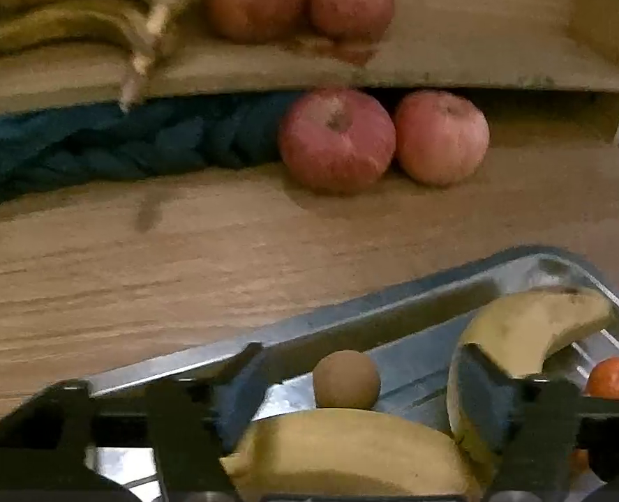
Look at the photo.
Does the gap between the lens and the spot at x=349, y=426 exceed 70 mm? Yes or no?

Yes.

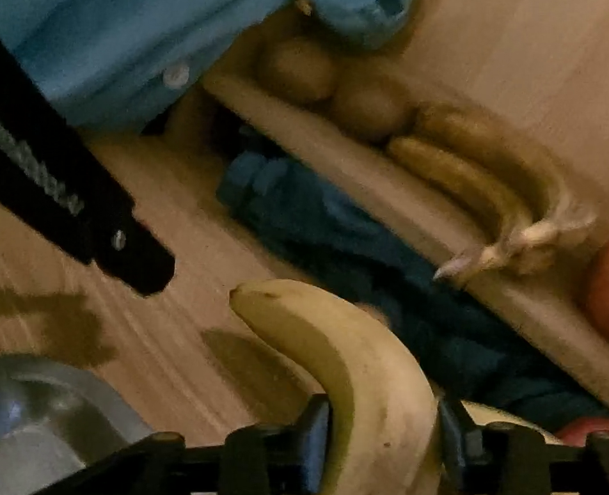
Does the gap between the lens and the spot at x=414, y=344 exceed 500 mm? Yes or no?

No.

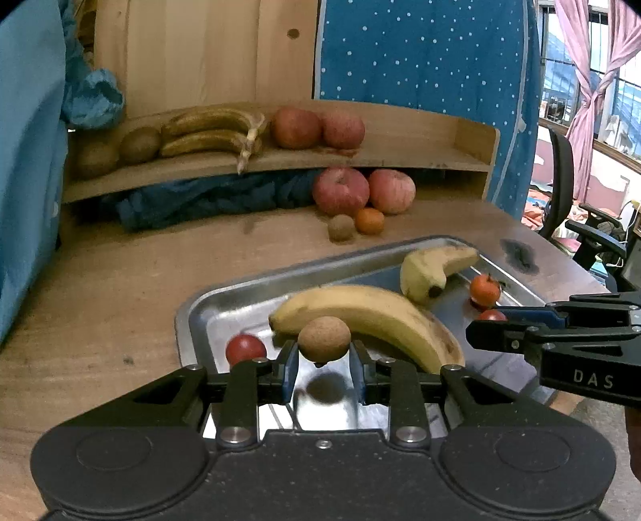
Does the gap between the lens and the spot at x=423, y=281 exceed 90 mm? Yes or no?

Yes.

